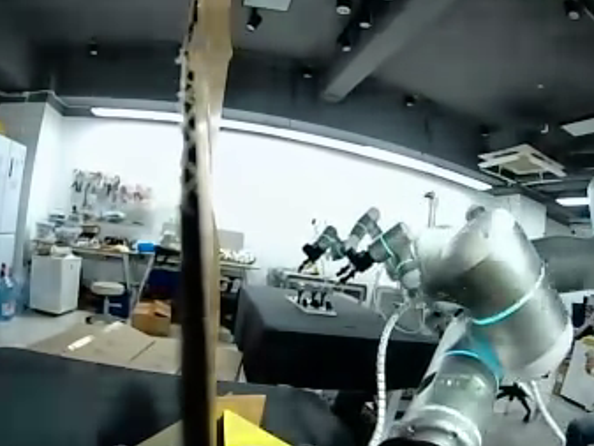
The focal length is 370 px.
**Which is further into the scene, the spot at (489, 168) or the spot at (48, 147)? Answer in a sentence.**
That's the spot at (489, 168).

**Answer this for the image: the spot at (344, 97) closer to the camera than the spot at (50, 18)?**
No.

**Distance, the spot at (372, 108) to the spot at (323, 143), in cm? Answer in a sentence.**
The distance is about 90 cm.

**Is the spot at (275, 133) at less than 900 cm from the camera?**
Yes.

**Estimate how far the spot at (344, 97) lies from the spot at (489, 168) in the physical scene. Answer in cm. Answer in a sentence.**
My estimate is 233 cm.

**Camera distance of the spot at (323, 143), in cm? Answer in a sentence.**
The depth is 530 cm.

